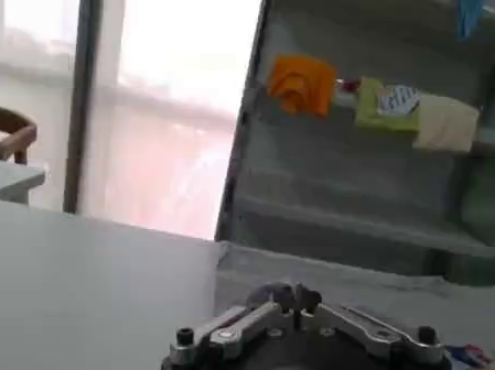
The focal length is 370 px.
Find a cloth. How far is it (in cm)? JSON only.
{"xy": [301, 79], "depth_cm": 100.4}
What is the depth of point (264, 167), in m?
1.461
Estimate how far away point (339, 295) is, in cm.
48.7
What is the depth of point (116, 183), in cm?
167.8
